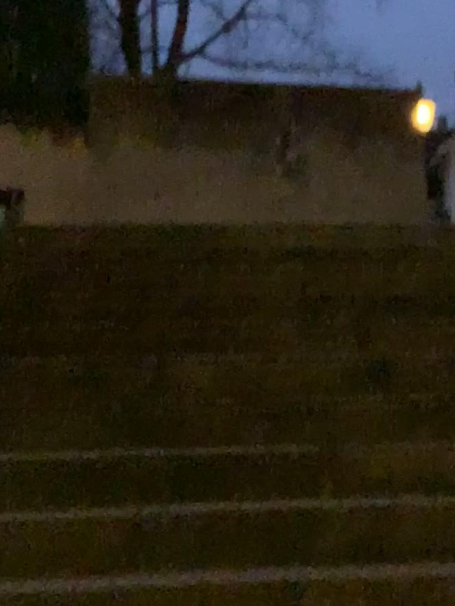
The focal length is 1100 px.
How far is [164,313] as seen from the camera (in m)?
4.98

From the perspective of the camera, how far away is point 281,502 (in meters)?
3.46

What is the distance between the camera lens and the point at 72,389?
421 cm

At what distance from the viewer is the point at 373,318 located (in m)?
4.88

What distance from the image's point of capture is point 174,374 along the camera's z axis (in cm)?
435

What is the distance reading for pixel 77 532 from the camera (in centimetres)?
329

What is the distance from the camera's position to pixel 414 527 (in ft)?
10.8

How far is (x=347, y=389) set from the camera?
13.8ft
